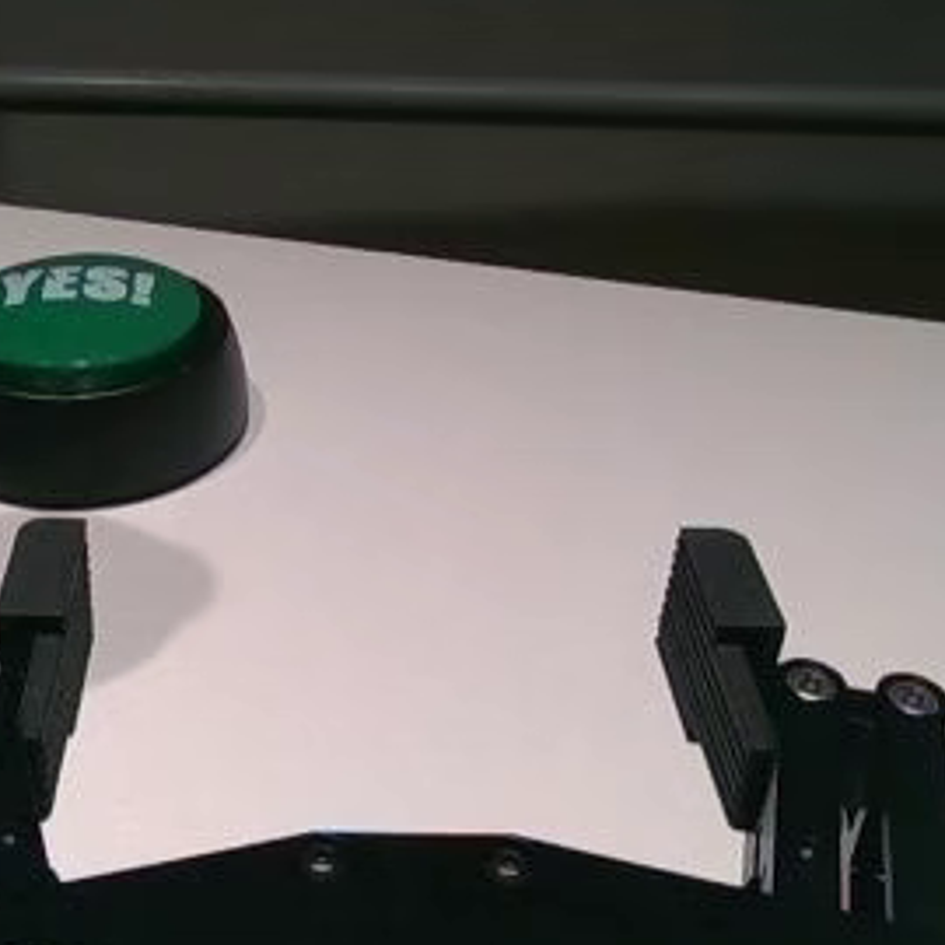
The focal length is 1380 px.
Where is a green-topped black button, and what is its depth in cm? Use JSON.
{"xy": [89, 369], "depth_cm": 33.9}
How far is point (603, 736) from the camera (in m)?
0.28
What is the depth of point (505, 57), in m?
0.88
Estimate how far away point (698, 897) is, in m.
0.11
